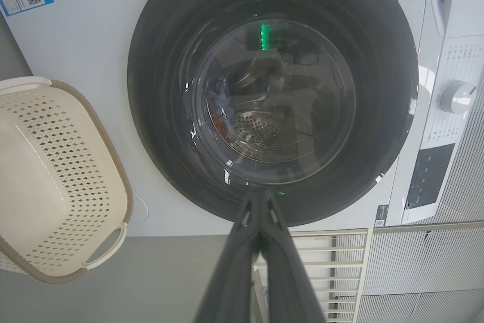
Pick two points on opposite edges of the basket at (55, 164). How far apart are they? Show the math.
Actual size: about 29.6 cm
Edge pixels: (55, 81), (55, 283)
Size in the image = 283 - 81 = 202 px
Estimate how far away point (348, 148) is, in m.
0.396
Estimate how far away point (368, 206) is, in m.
0.460
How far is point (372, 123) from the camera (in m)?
0.358
